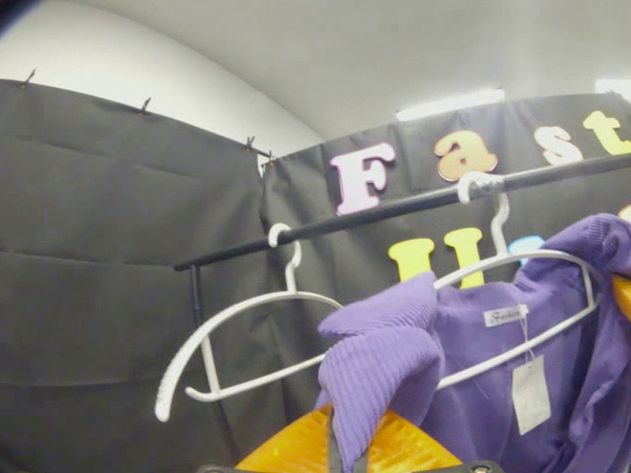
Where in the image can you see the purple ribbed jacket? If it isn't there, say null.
476,425

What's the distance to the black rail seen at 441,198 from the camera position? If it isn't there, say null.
In camera coordinates, the black rail seen at 441,198 has a depth of 28 centimeters.

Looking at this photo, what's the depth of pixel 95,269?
In this image, the depth of pixel 95,269 is roughly 69 centimeters.

